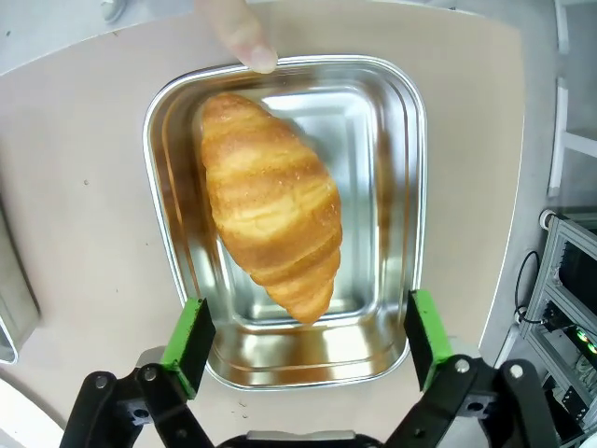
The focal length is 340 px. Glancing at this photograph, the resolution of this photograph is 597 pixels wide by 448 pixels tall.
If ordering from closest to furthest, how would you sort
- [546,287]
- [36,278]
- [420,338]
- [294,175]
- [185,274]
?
1. [420,338]
2. [294,175]
3. [185,274]
4. [36,278]
5. [546,287]

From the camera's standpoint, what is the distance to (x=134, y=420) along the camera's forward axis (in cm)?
9.5

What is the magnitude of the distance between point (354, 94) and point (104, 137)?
15.6 cm

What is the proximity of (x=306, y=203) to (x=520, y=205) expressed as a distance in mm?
1316

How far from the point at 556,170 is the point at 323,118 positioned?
1352 millimetres

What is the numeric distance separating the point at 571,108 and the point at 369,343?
4.600 feet

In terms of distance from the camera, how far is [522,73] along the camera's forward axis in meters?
0.174

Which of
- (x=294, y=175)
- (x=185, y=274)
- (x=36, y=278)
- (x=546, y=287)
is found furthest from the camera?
(x=546, y=287)

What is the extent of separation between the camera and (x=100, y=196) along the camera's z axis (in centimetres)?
20.0

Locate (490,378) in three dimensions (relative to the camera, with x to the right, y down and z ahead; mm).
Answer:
(62, 48, 89)

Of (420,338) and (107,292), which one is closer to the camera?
(420,338)

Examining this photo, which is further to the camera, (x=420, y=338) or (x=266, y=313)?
(x=266, y=313)

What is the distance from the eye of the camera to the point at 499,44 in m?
0.166

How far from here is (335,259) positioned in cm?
16.2

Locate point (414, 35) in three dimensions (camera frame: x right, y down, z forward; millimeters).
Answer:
(68, -115, 166)

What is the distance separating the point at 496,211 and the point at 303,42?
172 millimetres

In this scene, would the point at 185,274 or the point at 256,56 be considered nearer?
the point at 256,56

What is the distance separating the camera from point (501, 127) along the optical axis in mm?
189

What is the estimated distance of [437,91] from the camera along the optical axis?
0.180 metres

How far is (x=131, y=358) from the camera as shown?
0.260 m

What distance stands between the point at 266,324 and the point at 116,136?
167 mm

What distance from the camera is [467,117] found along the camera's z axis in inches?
7.35

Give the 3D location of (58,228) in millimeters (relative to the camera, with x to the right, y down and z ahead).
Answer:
(-181, -2, 208)
